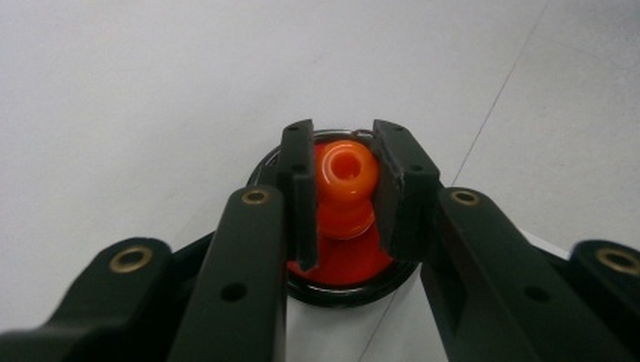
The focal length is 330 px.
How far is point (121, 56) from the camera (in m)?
0.17
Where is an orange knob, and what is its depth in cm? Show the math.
Position in the image: (344, 162)
Edges: (347, 141), (347, 237)
Size in pixels = 237 - 141 = 96 px
Real size ≈ 3.1 cm
Depth = focal length · real size / size in pixels = 330 · 3.1 / 96 = 10.7 cm
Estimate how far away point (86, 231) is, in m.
0.13
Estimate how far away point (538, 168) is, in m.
0.14
